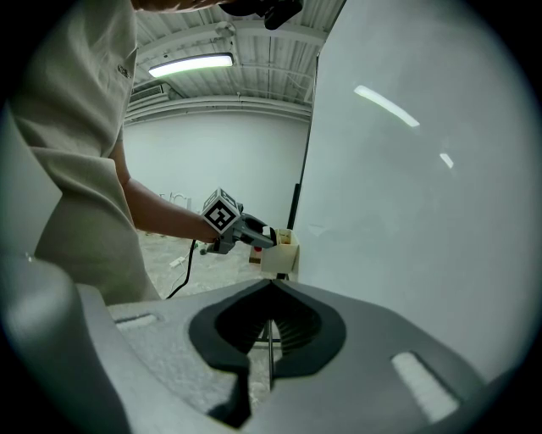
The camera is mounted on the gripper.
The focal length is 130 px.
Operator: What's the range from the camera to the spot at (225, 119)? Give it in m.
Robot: about 2.065 metres
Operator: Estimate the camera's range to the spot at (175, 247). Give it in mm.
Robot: about 1695 millimetres
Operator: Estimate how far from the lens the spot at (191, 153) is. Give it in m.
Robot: about 2.174 metres
